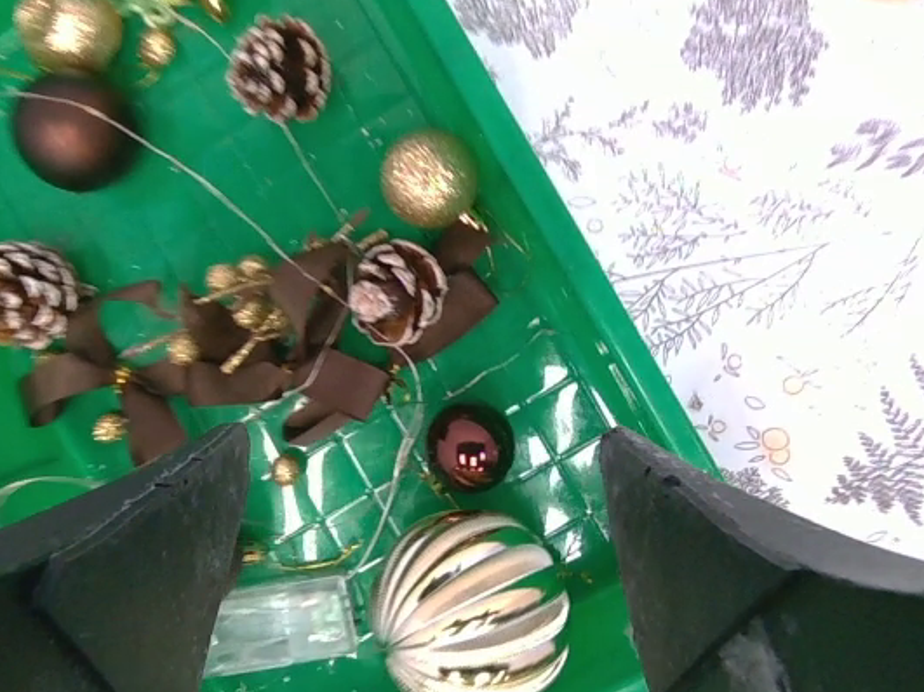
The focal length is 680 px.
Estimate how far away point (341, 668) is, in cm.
30.4
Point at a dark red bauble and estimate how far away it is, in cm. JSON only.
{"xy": [73, 150], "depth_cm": 25.8}
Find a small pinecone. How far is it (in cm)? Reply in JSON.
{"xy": [279, 73], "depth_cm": 25.5}
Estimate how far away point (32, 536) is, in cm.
8.4
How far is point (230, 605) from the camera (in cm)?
28.9
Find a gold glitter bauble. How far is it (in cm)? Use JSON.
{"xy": [430, 173], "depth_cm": 25.1}
